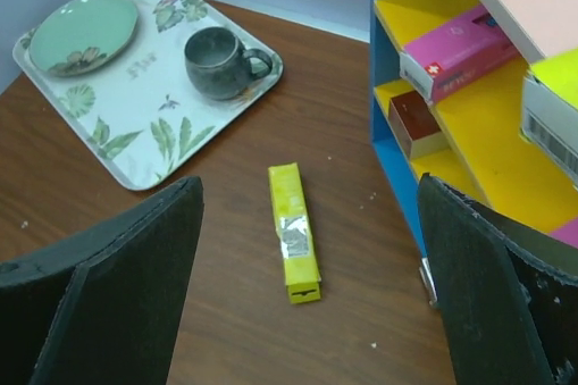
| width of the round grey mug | 10.9 centimetres |
